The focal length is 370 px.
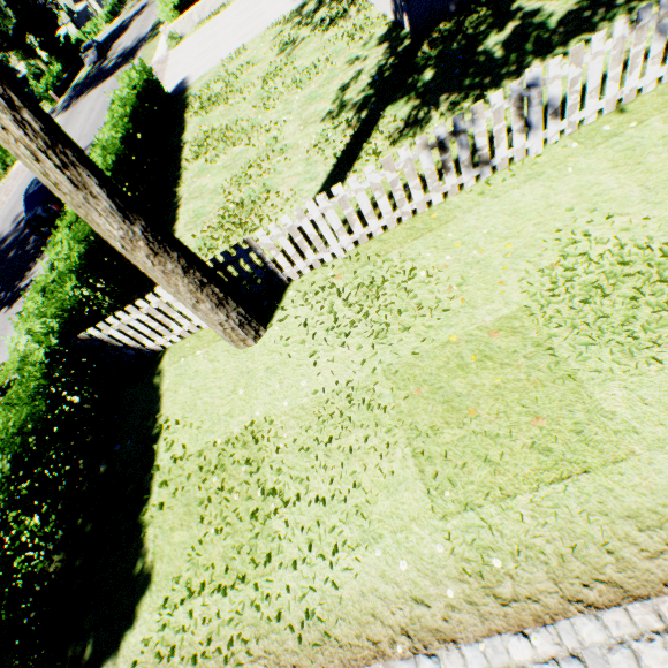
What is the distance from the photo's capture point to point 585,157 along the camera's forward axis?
18.2 feet

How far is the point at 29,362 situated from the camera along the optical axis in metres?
6.16

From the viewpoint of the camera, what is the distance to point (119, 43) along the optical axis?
4127cm

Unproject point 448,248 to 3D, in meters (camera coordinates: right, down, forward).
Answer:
(1.77, -1.33, 5.77)

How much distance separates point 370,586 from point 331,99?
1116cm

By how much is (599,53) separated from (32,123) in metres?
6.87

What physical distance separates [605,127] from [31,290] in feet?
35.9

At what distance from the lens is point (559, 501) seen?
359 cm

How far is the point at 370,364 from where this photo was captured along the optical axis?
529 centimetres

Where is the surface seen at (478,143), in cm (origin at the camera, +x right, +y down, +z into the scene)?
(217, -286, 561)

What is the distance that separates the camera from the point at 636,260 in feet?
14.6

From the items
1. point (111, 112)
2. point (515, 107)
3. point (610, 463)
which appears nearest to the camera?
point (610, 463)

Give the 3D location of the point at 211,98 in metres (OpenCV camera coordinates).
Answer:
(-5.04, -9.65, 15.05)

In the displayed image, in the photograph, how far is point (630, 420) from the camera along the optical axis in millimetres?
3686

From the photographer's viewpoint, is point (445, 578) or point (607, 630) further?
point (445, 578)

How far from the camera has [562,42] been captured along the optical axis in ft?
23.5

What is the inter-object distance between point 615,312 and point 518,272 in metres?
1.20

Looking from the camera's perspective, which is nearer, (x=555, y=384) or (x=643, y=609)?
(x=643, y=609)

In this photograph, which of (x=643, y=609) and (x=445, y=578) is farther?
(x=445, y=578)

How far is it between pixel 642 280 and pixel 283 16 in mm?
19416

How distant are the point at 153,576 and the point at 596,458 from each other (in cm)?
563

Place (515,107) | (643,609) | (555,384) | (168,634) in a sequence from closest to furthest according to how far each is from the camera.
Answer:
(643,609), (555,384), (168,634), (515,107)

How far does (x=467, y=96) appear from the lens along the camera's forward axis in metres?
7.61
